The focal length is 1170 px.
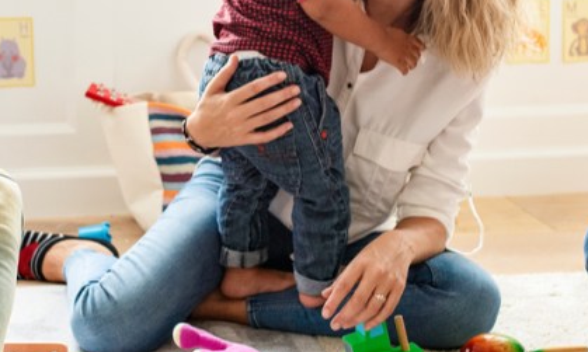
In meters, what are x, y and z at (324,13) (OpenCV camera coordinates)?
(0.05, -0.26, 1.89)

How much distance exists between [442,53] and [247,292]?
57 cm

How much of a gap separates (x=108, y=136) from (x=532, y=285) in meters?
1.13

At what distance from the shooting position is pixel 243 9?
1.96m

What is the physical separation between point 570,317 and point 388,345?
464 millimetres

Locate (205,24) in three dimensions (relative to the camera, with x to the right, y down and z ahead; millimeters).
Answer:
(-235, -402, 3099)

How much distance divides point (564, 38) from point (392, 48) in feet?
4.97

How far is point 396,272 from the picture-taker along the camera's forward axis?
186 cm

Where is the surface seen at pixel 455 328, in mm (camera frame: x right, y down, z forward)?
(272, 258, 2012)

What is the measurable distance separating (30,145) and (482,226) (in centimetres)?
119

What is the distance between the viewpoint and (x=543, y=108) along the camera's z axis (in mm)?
3331

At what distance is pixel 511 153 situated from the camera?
3307 mm

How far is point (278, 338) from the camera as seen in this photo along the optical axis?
2.10 metres

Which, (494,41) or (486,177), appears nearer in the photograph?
(494,41)

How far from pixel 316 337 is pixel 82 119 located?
1.23m

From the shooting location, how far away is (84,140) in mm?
3098

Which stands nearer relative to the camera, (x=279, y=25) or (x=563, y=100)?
(x=279, y=25)

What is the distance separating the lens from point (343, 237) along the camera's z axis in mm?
1990

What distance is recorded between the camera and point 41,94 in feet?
10.1

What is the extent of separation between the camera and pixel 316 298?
1997mm
